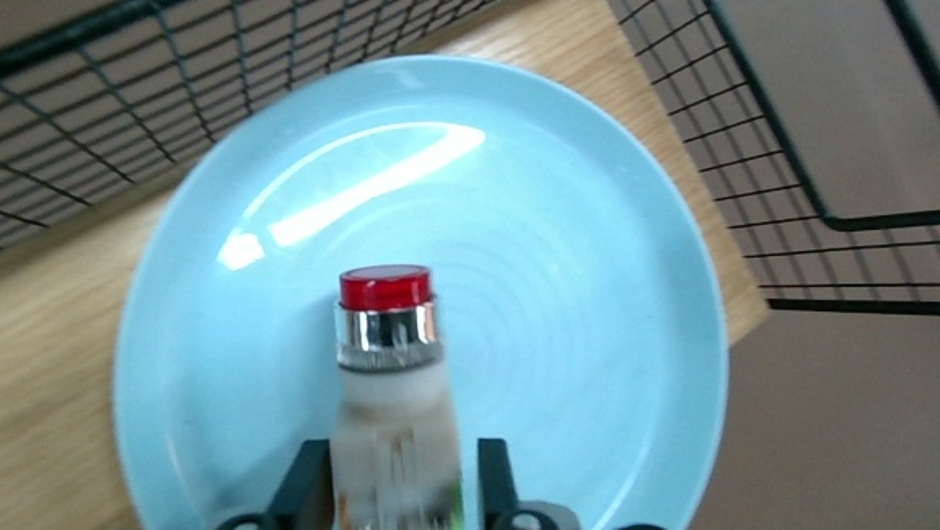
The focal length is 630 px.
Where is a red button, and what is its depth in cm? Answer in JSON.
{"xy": [380, 287], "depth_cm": 14.3}
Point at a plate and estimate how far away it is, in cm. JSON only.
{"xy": [470, 168], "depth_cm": 20.7}
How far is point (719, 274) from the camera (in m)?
0.249
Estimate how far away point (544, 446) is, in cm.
20.8
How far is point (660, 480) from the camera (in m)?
0.213
